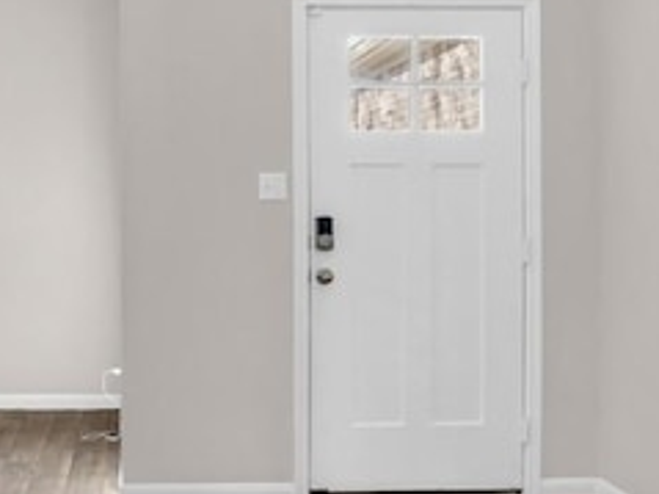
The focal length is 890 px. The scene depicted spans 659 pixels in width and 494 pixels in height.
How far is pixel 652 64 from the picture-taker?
360 centimetres

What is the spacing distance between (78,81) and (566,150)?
276 cm

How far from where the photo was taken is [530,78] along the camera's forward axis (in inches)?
153

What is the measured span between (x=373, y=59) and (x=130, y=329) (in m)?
1.49

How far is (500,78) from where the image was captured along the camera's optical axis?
387cm

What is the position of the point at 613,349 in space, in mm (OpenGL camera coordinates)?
(1074, -396, -3908)

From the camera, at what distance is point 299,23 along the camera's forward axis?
3642 mm

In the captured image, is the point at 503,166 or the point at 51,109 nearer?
the point at 503,166

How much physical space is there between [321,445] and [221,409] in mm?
434

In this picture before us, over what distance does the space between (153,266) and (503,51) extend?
1.68 m

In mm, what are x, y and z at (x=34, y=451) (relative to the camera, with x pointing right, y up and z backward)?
(-1458, -1016, -4253)

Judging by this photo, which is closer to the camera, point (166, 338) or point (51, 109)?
point (166, 338)

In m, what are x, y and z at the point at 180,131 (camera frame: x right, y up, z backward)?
(-0.61, 0.47, -3.56)

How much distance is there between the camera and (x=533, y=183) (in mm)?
3908

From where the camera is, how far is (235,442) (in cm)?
366

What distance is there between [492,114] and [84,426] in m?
2.69

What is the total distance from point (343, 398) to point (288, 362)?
0.28 m

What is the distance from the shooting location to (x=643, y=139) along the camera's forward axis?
3.65 metres

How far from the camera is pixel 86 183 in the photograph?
16.9 feet

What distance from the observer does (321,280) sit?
372 cm
